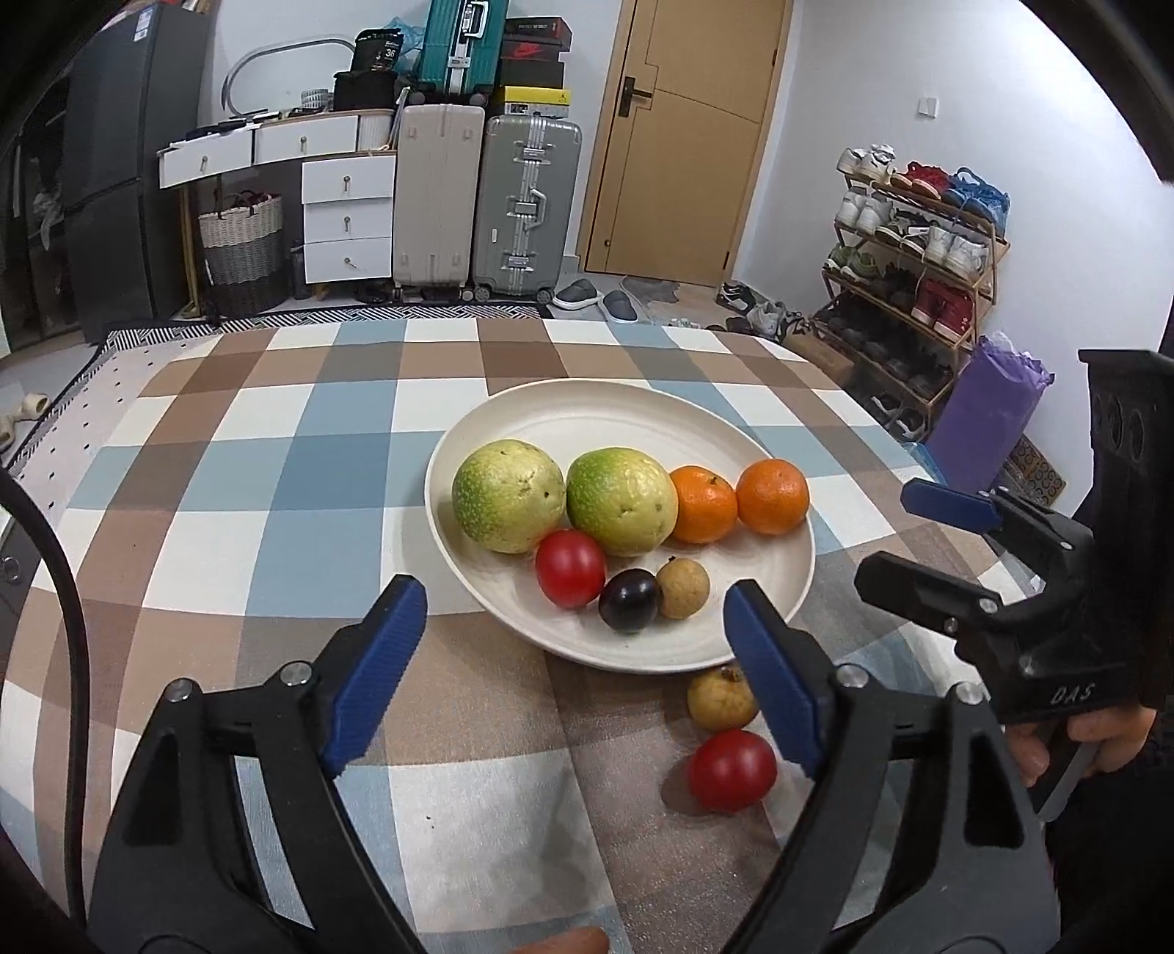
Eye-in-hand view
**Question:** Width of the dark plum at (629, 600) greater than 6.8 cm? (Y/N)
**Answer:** N

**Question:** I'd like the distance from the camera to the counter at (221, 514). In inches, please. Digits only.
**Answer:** 8.4

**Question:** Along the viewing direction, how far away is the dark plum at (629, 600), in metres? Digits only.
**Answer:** 0.194

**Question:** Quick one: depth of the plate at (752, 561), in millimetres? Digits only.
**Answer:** 254

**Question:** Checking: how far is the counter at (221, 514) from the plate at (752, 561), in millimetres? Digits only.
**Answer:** 329

